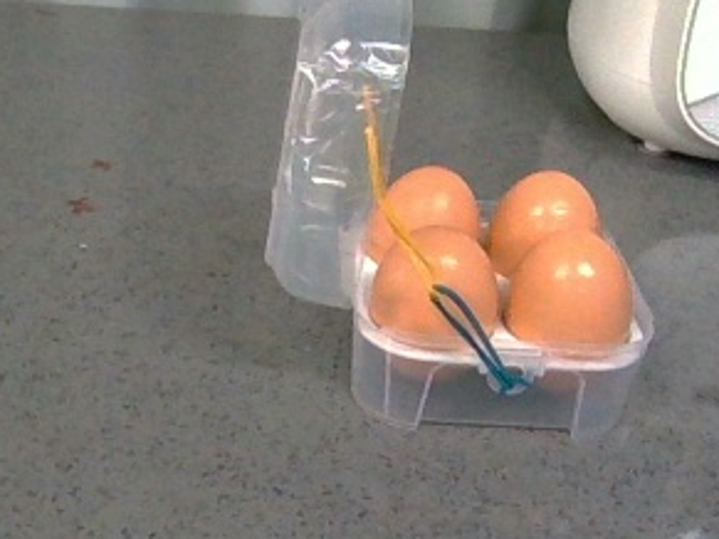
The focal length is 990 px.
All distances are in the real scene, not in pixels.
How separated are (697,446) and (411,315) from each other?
4.25 inches

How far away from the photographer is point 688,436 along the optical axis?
34.0 centimetres

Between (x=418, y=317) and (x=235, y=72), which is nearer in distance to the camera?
(x=418, y=317)

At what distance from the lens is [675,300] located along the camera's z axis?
1.403 ft

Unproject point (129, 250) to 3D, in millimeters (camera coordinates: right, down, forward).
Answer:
(-99, -8, 421)

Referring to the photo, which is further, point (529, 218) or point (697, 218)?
point (697, 218)

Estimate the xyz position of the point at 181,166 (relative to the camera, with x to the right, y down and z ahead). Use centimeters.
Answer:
(-9.2, -5.2, 50.5)

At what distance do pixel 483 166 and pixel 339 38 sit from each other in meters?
0.27

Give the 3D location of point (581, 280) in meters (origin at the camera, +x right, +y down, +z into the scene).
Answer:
(0.070, 0.004, 0.320)

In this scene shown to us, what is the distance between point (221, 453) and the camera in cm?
30.7

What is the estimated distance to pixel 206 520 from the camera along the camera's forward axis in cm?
28.1

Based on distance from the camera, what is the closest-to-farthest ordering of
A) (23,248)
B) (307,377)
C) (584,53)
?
(307,377) < (23,248) < (584,53)

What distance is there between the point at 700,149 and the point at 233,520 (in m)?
0.36

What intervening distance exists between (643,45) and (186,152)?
24.2 cm

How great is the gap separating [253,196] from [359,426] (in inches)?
7.16

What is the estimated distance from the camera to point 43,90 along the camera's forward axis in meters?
0.60

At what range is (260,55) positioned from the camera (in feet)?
2.29

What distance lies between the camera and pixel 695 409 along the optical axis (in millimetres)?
356

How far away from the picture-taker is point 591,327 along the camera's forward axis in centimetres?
32.1

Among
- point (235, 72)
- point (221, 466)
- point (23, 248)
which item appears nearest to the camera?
point (221, 466)

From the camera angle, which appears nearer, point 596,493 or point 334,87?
point 334,87

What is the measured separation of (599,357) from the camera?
0.32 metres

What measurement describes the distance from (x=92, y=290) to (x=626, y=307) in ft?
0.67
